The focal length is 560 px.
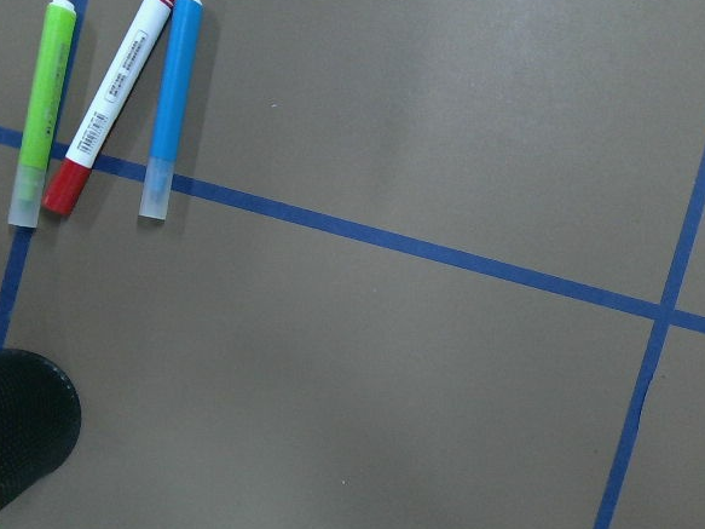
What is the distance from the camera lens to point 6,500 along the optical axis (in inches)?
10.29

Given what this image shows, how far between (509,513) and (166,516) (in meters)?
0.214

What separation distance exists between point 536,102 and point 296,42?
0.492 feet

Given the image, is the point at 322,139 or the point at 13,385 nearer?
the point at 13,385

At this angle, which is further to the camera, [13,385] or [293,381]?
[293,381]

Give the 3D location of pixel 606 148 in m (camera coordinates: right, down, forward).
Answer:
(0.157, -0.072, 0.345)

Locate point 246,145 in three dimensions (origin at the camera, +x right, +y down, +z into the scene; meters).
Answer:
(-0.064, -0.071, 0.337)

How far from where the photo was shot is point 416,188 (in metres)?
0.342

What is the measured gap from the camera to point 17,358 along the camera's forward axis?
317mm

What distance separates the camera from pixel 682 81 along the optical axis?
0.346m

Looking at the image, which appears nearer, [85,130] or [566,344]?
[85,130]

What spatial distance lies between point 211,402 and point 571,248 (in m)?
0.242

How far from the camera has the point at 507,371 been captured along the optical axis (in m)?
0.347

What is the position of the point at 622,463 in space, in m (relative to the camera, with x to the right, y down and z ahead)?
(0.171, 0.126, 0.352)

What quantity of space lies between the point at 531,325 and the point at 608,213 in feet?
0.276

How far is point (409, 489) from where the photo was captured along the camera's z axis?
0.347 meters

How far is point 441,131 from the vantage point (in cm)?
34.1

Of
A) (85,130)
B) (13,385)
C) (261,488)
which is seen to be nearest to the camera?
(13,385)

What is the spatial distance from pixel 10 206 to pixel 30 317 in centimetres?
6.8

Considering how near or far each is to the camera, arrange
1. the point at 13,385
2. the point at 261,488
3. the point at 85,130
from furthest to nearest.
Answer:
the point at 261,488 → the point at 85,130 → the point at 13,385

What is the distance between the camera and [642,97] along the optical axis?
34.5 centimetres

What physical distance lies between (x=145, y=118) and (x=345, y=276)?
0.153 m

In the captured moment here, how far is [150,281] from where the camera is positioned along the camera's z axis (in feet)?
1.105
